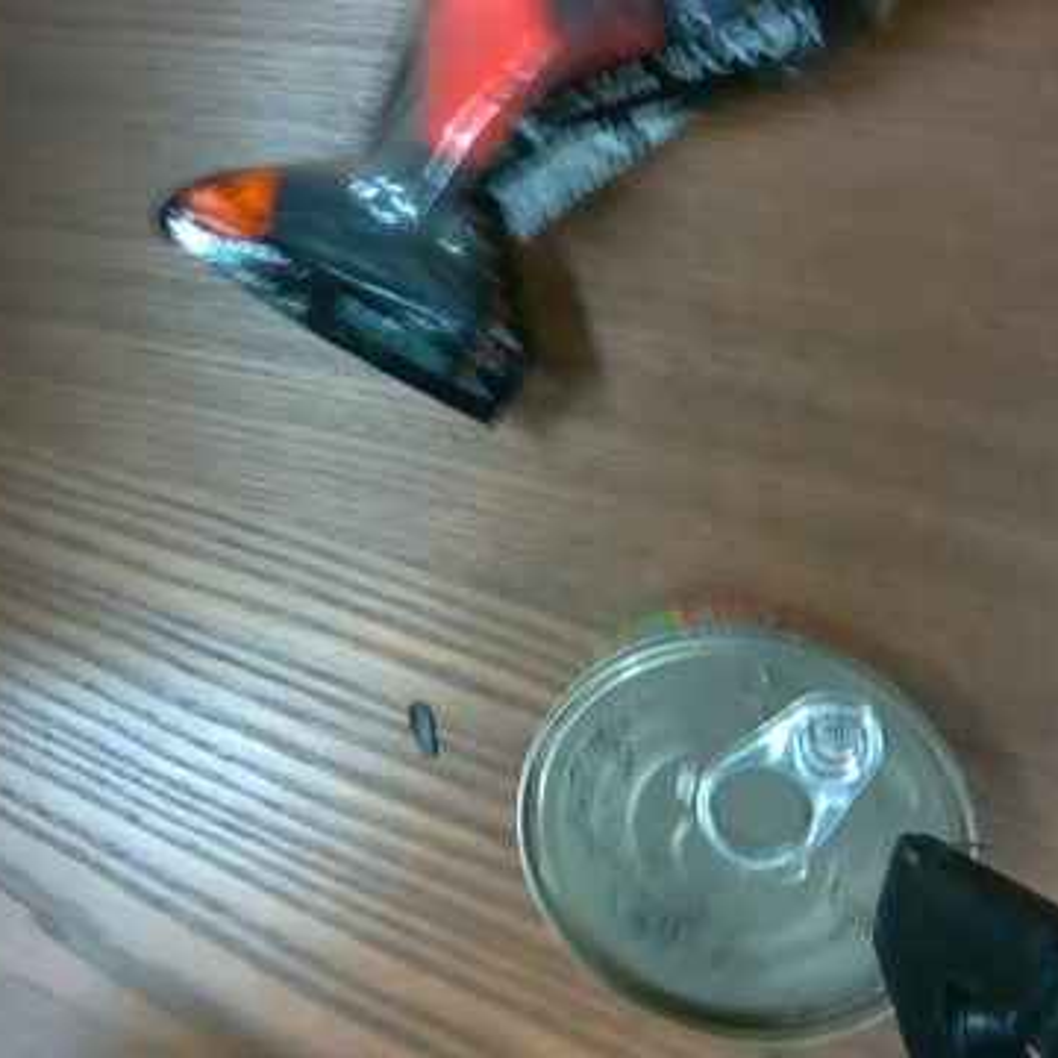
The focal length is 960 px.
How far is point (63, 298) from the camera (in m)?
0.226
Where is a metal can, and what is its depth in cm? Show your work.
Position in the image: (739, 765)
Endpoints: (643, 1003), (830, 649)
Size in the image = sqrt((830 - 643)^2 + (1003 - 649)^2) = 400 px
Real size ≈ 7.4 cm
Distance = focal length * real size / size in the image = 960 * 7.4 / 400 = 17.8 cm
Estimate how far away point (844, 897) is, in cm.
16.2
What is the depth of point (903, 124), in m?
0.168
